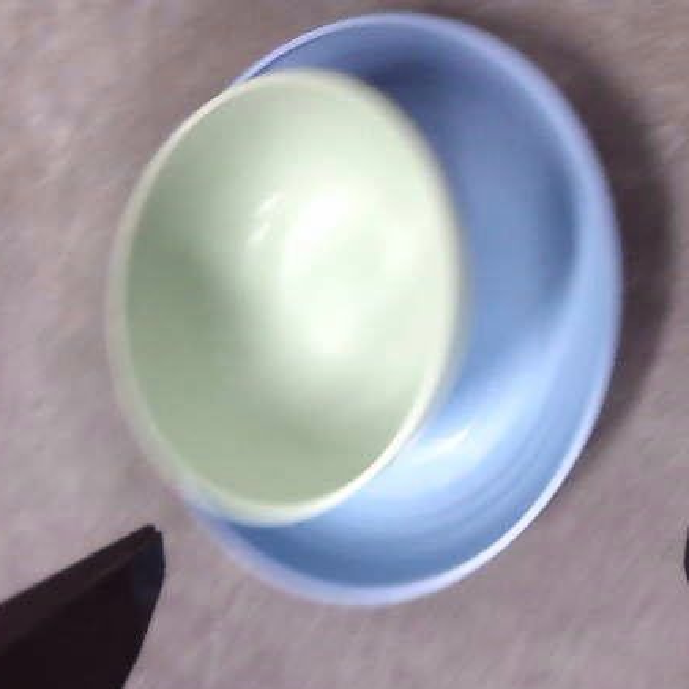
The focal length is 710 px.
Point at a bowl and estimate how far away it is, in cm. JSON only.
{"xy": [287, 276], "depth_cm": 29.5}
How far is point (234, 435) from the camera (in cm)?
26.5
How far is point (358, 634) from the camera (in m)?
0.284
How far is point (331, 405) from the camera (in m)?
0.281
